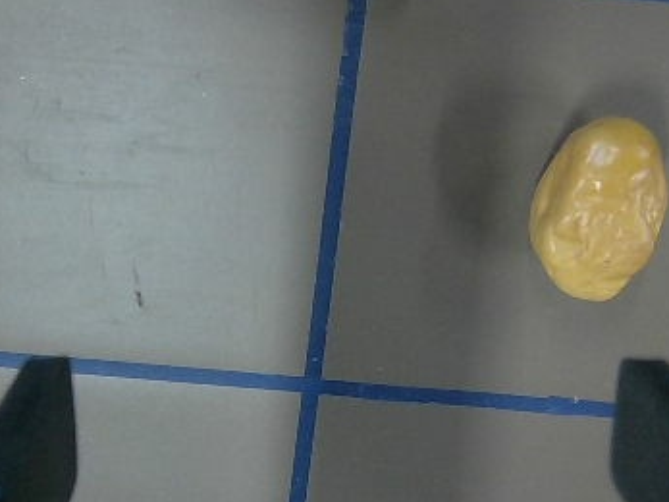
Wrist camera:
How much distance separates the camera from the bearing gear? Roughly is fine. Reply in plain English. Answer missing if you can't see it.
missing

quick q: point (484, 421) under 96cm from the cam?
Yep

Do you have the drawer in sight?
Nope

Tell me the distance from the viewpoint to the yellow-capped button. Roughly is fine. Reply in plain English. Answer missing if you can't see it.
missing

Is the golden-brown lumpy roll nearer than 21cm to the camera or not? Answer missing if you can't see it.
Nope

